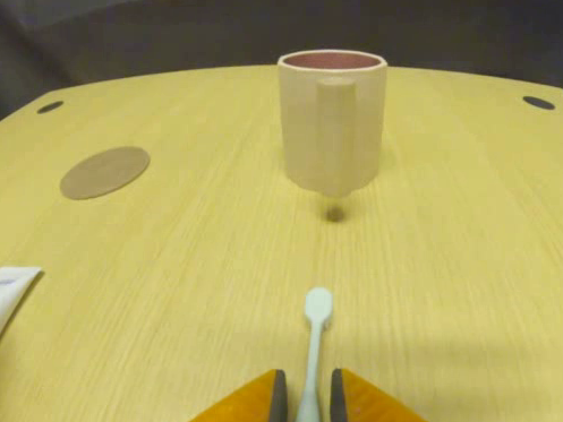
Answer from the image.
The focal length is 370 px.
Please tell me the depth of pixel x=241, y=153 as seen from the camera. Answer: approx. 32.0 cm
Depth check: is pixel x=113, y=332 in front of pixel x=433, y=87 from the camera's point of view? Answer: yes
How far off is pixel x=403, y=71 from pixel x=241, y=153? Answer: approx. 38.4 cm
Pick the farther one: pixel x=270, y=45 or pixel x=116, y=213. Answer: pixel x=270, y=45
What's the distance to pixel x=262, y=10 from the camera position? Answer: approx. 53.6 cm
